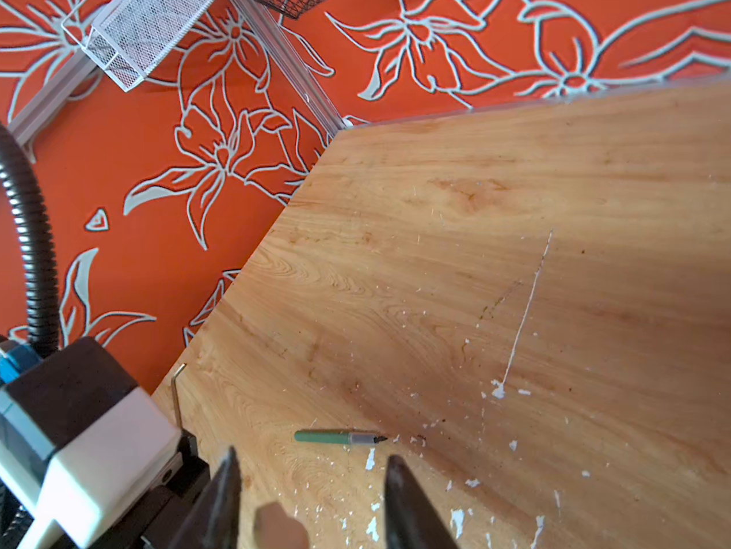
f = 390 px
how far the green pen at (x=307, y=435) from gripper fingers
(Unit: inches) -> about 15 inches
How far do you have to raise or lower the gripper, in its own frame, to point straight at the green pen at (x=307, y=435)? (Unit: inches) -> down: 11 inches
